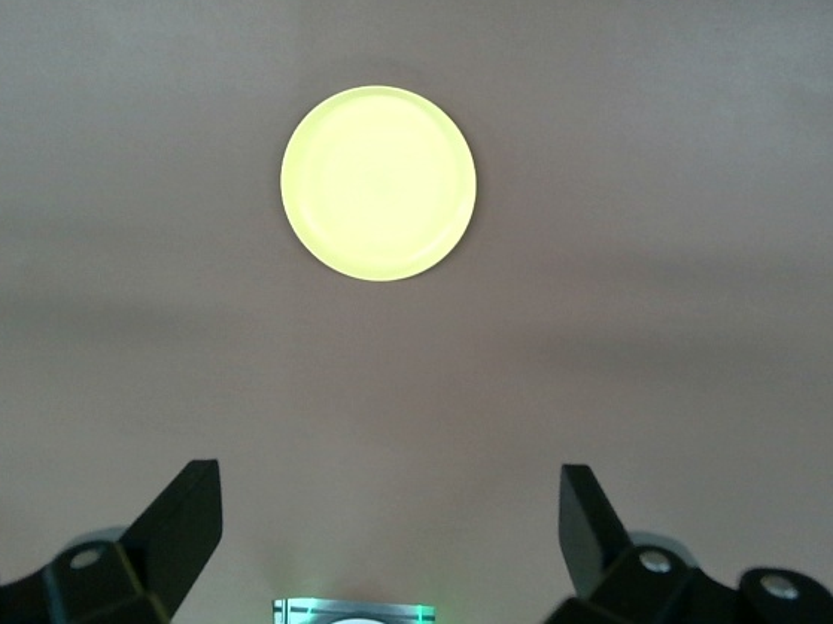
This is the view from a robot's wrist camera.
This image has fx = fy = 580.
the yellow plate width, estimated (centimetres)	18
the yellow plate depth (centimetres)	56
